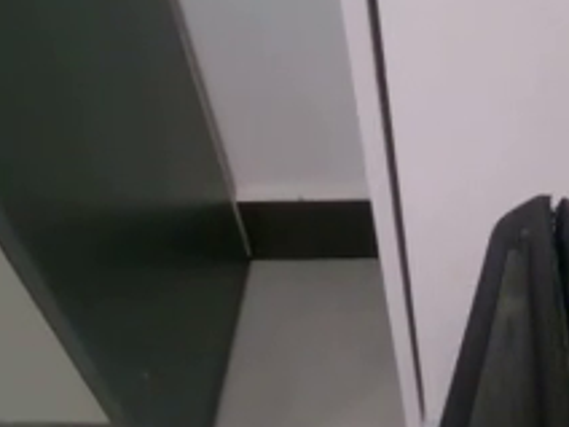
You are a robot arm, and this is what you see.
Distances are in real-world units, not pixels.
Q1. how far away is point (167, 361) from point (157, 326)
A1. 0.9 inches

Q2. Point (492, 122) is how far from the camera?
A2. 11.7 inches

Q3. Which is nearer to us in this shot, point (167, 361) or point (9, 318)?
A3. Point (9, 318)

